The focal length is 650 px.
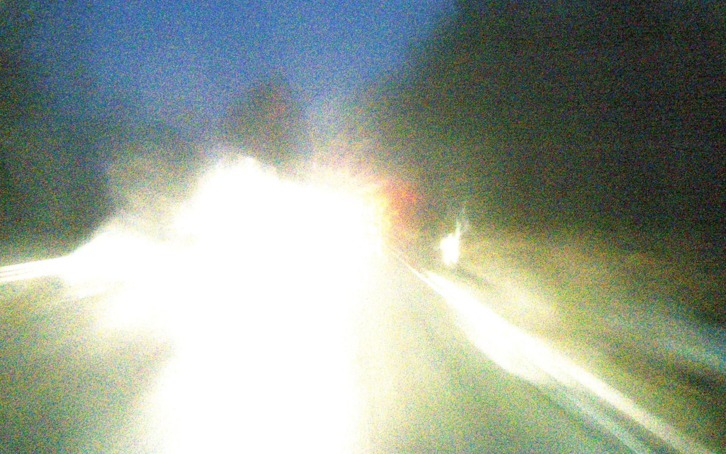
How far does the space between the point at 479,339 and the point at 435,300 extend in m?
3.37

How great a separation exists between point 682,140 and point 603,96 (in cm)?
675

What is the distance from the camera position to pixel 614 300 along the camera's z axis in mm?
11161

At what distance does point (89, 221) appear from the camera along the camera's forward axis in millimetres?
15959

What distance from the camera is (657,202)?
575 inches

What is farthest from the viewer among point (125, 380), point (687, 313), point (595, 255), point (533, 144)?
point (533, 144)

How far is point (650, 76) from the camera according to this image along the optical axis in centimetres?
1515

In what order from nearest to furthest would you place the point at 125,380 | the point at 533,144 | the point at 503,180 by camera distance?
the point at 125,380
the point at 533,144
the point at 503,180

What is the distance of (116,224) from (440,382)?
12.3 meters

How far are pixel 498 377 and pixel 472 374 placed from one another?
27cm

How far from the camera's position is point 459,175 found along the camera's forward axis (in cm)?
4085

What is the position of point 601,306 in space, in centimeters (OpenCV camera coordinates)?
(376, 120, 1024)

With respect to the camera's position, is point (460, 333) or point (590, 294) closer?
point (460, 333)

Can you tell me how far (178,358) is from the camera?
269 inches

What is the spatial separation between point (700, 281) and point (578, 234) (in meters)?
7.27

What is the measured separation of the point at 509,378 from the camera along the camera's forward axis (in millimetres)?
6171

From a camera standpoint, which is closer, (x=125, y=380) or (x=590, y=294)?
(x=125, y=380)

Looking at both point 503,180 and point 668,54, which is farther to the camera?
point 503,180

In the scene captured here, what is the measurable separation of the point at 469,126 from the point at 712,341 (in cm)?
2927

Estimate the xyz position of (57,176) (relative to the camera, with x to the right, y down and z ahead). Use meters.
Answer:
(-16.62, -2.63, 35.45)

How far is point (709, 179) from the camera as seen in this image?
1452 cm

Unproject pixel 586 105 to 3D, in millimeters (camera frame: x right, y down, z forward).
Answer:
(7263, -3767, 21036)

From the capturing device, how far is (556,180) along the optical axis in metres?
24.1
